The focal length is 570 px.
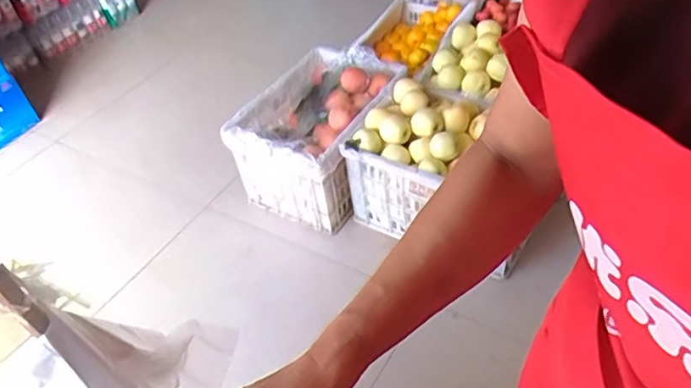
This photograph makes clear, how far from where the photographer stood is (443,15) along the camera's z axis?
7.237 ft

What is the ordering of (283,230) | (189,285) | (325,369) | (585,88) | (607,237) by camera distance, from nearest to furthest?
(585,88)
(607,237)
(325,369)
(189,285)
(283,230)

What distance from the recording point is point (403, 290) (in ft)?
1.33

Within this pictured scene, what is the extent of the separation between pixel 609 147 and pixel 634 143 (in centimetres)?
1.8

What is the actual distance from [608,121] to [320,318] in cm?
147.5

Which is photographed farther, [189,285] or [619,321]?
[189,285]

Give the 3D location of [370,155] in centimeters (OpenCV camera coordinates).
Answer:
(6.8, -10.4, 152.6)

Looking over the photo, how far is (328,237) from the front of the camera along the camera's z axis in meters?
1.74

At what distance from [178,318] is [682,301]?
4.585 feet

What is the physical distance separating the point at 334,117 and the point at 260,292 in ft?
1.84

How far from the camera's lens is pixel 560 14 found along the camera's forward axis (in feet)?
0.73

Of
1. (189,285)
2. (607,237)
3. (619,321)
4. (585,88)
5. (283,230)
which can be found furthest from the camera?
(283,230)

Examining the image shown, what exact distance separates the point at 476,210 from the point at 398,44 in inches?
74.18

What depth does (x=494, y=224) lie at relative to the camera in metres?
0.42

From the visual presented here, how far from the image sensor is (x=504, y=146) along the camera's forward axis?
406mm

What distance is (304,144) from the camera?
5.297 ft

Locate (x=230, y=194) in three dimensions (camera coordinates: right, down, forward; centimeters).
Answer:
(-37.2, 0.1, 183.5)

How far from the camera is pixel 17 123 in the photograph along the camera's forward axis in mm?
2382

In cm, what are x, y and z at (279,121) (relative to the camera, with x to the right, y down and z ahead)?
(-21.3, -23.3, 183.2)

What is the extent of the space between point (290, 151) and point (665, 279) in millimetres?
1384

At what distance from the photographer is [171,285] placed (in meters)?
1.56

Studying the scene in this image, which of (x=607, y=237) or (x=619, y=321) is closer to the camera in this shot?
(x=607, y=237)

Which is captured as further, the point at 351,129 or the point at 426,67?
the point at 426,67
